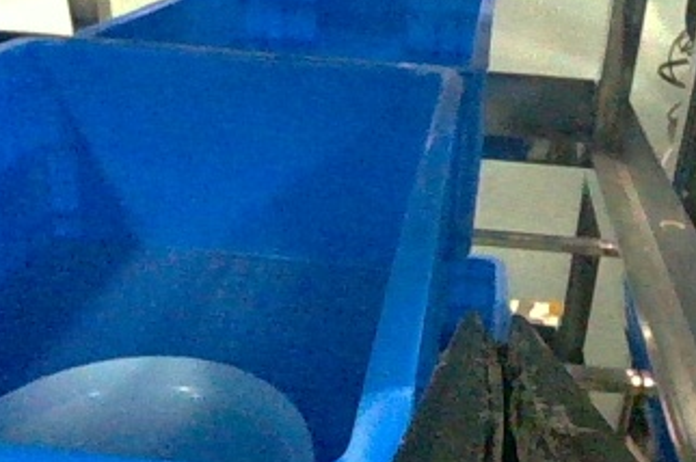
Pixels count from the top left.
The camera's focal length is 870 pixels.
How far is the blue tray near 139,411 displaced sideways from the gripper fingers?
16.8 cm left.
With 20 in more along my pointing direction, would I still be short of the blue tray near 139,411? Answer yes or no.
No.
